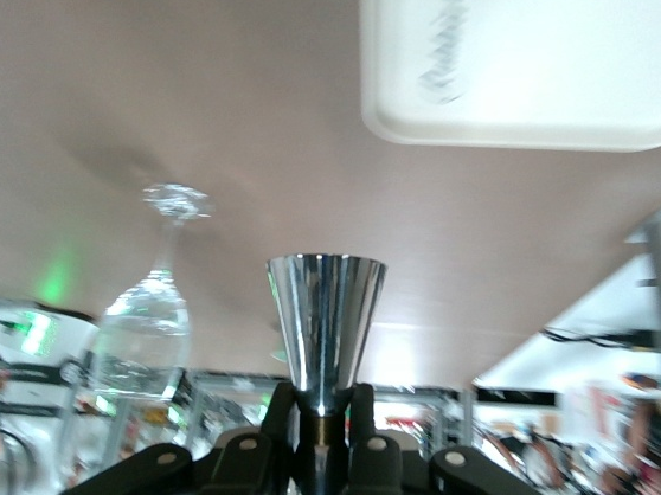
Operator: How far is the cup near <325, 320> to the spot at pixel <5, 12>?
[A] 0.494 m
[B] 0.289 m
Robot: [B] 0.289 m
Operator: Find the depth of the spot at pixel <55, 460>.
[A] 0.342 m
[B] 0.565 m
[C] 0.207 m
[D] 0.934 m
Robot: [D] 0.934 m
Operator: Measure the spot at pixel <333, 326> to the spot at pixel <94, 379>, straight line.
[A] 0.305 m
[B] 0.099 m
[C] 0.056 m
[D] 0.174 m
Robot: [A] 0.305 m
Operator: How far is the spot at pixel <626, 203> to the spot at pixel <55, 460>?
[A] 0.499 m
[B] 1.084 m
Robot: [B] 1.084 m
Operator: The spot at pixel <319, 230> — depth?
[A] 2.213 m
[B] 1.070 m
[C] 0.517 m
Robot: [C] 0.517 m
